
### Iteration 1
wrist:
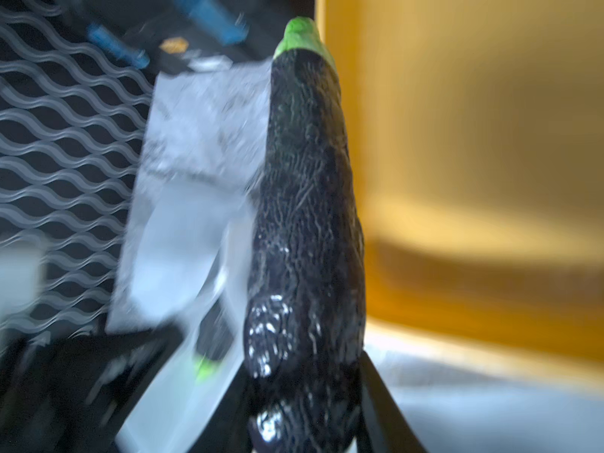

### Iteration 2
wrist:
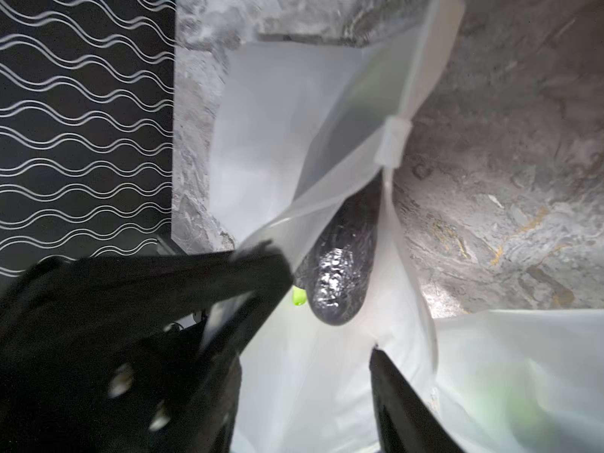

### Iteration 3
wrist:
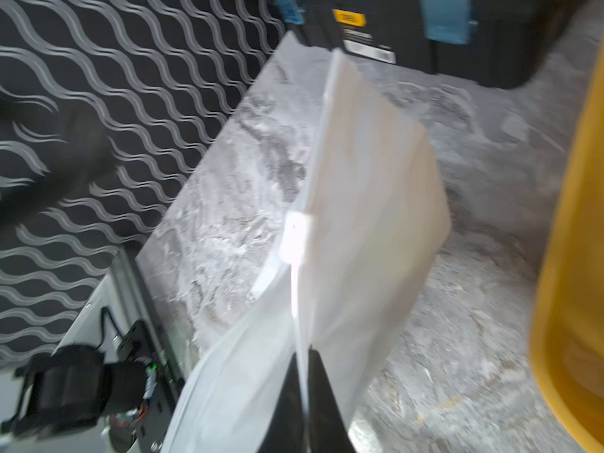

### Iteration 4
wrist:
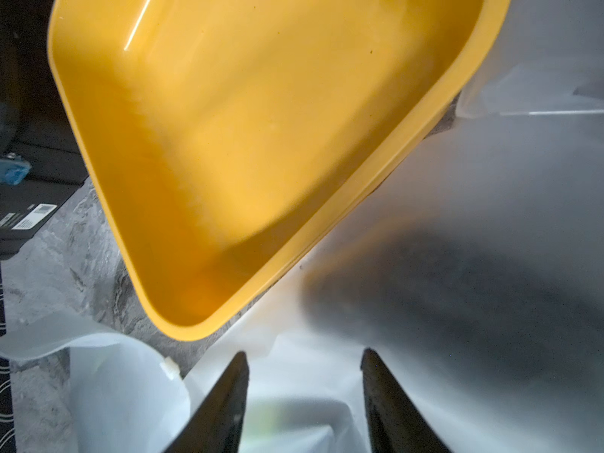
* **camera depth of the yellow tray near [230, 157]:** 223 millimetres
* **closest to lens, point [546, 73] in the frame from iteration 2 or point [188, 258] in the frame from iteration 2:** point [188, 258] in the frame from iteration 2
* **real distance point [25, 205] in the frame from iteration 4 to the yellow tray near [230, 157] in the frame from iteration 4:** 339 millimetres
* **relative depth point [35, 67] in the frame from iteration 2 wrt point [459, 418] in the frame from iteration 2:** 187 millimetres
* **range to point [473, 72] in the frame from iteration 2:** 171 millimetres
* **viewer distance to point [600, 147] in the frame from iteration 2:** 137 millimetres
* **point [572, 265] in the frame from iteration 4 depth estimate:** 127 millimetres
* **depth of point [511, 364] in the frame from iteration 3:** 206 millimetres
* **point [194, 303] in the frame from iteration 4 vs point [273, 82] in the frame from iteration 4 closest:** point [194, 303] in the frame from iteration 4
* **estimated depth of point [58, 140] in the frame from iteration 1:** 516 millimetres
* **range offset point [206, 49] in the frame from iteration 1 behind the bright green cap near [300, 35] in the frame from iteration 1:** 258 millimetres
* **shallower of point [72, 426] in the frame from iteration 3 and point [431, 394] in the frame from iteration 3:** point [431, 394] in the frame from iteration 3
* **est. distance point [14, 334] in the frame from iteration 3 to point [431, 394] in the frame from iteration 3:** 745 millimetres
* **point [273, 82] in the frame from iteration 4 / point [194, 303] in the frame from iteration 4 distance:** 169 millimetres
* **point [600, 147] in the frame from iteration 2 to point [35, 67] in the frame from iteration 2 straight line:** 646 millimetres
